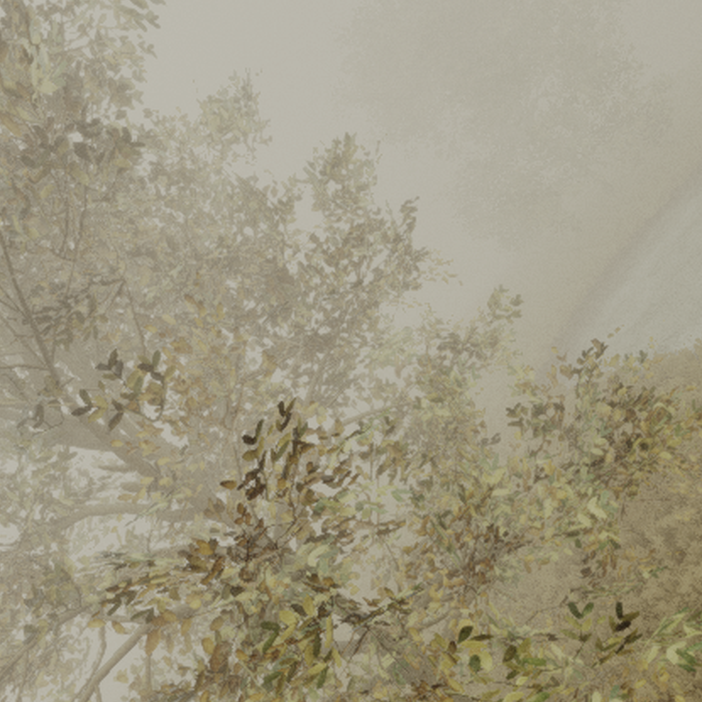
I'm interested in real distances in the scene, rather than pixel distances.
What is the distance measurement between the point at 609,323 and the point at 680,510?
1149cm

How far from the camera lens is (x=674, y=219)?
2216 centimetres

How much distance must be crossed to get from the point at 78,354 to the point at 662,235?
21.9 m

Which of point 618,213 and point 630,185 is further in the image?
point 630,185

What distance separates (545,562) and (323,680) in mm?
2855

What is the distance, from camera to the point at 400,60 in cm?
2918

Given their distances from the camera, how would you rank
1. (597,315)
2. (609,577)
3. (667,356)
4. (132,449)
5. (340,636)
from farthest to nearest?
(597,315)
(340,636)
(667,356)
(609,577)
(132,449)

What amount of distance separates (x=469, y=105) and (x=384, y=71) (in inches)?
205

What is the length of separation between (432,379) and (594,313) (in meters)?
16.9

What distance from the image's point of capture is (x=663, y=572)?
8837 millimetres

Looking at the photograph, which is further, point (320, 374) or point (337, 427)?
point (320, 374)

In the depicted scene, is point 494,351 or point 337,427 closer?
point 337,427

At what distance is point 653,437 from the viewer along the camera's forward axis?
5782 millimetres

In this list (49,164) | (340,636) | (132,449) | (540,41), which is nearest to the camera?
(132,449)

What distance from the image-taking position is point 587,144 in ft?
88.6

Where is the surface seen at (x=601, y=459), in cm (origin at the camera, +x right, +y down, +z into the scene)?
(296, 131, 634)

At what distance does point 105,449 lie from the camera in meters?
7.89

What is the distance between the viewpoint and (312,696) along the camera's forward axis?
129 inches

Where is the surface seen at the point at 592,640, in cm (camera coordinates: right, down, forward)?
(416, 501, 891)

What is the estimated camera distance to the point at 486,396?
23.9 metres

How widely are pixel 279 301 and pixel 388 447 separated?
133 inches

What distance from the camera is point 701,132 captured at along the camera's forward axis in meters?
25.8
